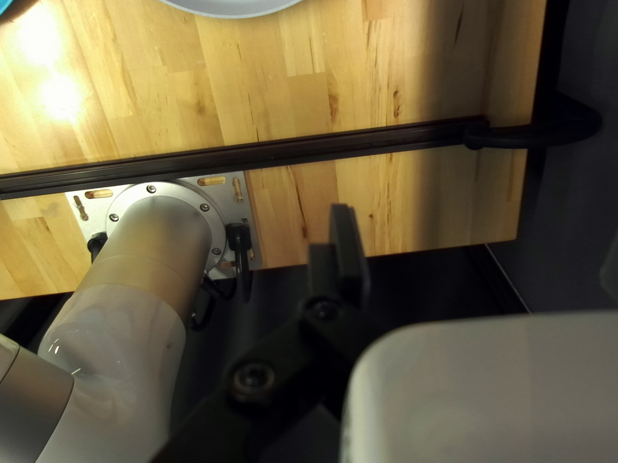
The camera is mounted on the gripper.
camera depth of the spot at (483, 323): 7.9 cm
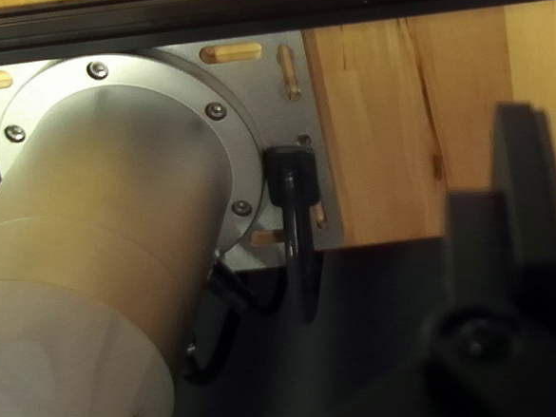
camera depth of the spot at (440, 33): 45.3 cm
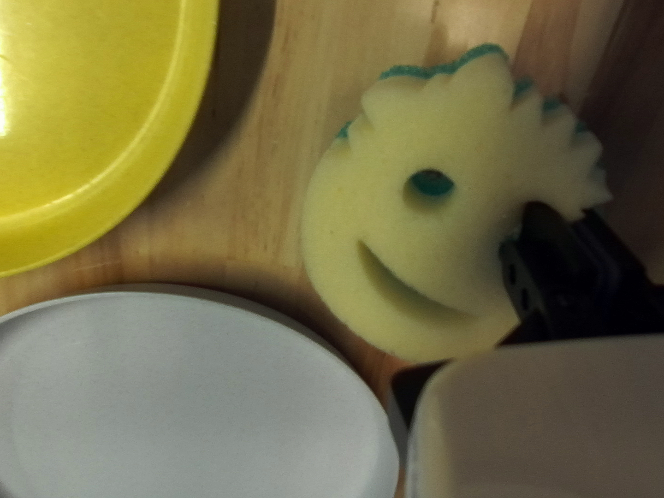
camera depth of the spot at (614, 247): 12.1 cm
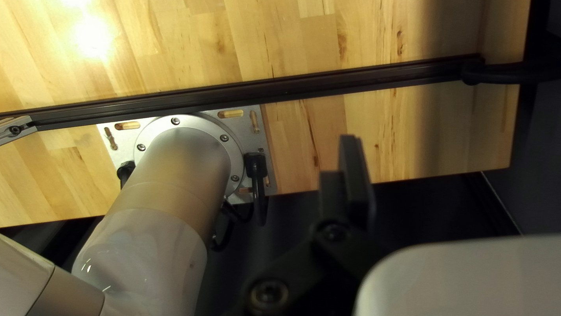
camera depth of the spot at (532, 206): 58.3 cm
